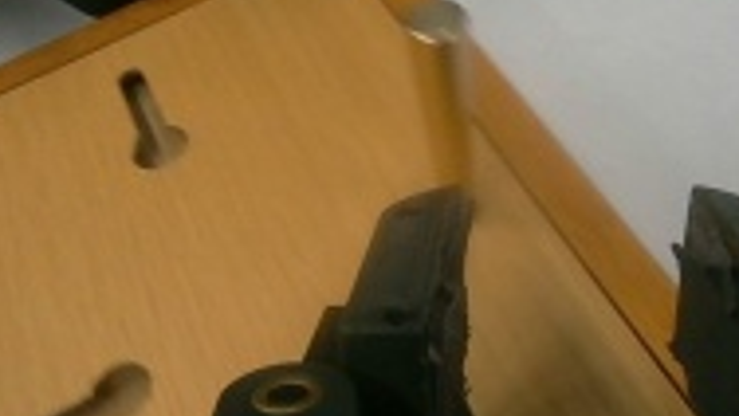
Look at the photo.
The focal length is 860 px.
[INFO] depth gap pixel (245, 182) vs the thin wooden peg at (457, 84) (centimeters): 3.8
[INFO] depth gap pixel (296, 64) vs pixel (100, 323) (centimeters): 2.4
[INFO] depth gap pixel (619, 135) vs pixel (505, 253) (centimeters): 3.3
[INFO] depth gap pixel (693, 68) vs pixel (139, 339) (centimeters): 3.0
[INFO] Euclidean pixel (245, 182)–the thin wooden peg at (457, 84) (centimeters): 5.2
